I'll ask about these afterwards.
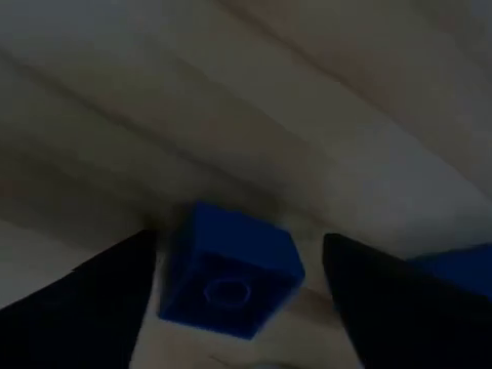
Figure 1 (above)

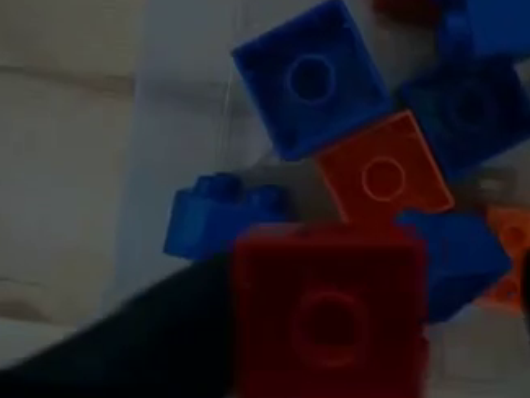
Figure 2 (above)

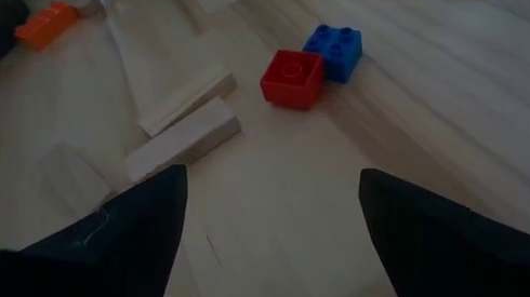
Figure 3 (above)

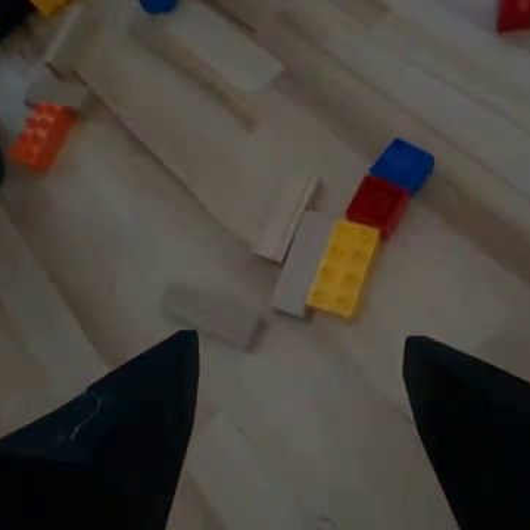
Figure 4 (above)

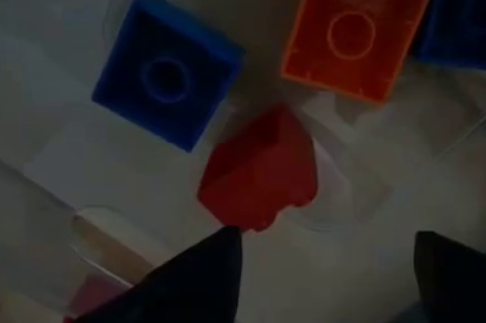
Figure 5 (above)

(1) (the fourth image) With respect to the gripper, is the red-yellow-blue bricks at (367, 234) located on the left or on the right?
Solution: Right
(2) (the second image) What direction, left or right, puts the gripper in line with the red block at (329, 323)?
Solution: Left
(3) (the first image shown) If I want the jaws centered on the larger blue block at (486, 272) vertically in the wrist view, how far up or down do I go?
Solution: Down 1.0 cm
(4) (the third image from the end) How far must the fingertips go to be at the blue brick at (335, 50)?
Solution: 13.9 cm
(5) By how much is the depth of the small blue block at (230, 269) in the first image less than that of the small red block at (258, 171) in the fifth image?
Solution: 3.0 cm
